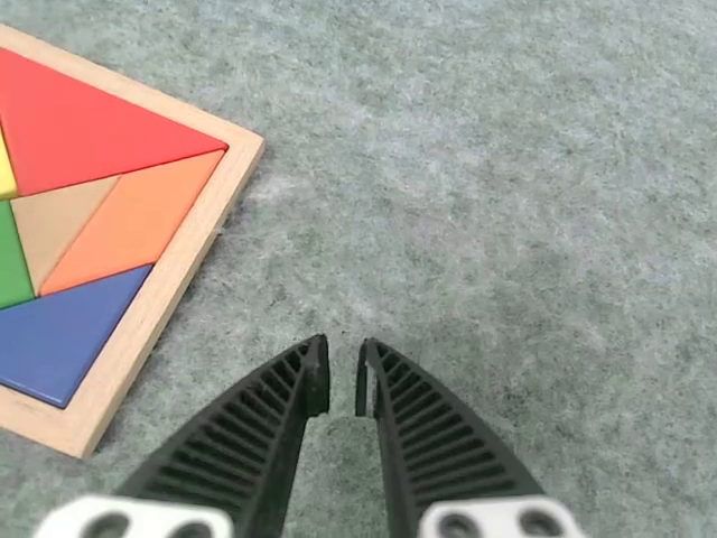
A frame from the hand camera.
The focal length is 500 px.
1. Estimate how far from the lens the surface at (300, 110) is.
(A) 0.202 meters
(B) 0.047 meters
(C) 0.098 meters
A
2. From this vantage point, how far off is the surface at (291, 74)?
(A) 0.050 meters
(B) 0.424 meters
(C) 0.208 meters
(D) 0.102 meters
C
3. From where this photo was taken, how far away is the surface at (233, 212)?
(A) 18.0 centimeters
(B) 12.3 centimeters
A
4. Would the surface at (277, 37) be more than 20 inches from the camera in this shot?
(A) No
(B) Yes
A
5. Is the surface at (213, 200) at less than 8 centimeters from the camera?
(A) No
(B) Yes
A
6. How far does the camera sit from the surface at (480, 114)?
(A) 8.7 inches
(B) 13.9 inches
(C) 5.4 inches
A
